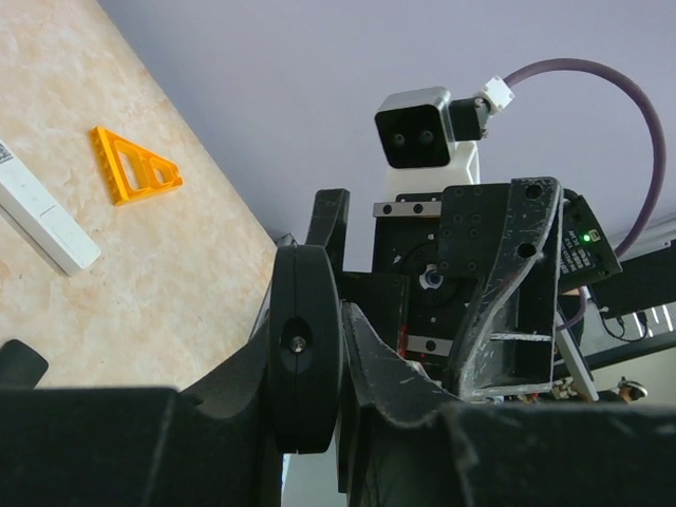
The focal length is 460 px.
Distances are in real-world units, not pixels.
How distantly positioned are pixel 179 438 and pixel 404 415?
41 millimetres

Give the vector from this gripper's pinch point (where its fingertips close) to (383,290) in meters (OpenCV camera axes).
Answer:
(0.033, 0.003, 0.119)

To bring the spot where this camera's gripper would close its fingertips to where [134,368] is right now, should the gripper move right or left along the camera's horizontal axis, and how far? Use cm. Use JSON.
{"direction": "left", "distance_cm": 19.9}

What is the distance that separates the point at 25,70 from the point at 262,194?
17.10 inches

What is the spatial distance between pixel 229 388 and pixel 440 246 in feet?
0.624

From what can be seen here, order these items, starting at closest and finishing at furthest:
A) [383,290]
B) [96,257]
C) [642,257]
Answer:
[383,290] → [96,257] → [642,257]

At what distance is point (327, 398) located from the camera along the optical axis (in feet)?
0.270

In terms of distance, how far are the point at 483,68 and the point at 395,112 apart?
0.526 meters

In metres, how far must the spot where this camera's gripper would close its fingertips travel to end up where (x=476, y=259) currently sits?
0.125

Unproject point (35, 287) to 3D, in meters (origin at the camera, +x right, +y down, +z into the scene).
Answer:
(-0.268, 0.030, 0.389)

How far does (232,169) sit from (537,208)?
0.686 m

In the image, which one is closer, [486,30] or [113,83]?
[113,83]

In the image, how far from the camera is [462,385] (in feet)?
0.538

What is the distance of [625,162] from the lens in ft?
2.546

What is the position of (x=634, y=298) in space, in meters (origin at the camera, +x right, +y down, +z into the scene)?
(0.600, 0.091, 0.946)

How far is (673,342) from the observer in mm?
4212

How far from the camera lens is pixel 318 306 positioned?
0.084 metres

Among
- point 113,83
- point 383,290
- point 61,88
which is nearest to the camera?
point 383,290

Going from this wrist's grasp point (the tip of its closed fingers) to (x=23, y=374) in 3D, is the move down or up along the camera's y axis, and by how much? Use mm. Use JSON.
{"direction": "down", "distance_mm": 76}

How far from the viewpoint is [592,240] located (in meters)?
0.284

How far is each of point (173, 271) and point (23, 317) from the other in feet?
0.664

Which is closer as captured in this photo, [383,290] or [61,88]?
[383,290]

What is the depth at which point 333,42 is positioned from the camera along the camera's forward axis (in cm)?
70.5

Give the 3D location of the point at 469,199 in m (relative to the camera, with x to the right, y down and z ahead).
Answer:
(0.071, -0.029, 0.250)

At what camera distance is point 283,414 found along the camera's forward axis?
83mm

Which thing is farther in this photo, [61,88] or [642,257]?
[642,257]

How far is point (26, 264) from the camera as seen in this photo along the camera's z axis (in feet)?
1.277
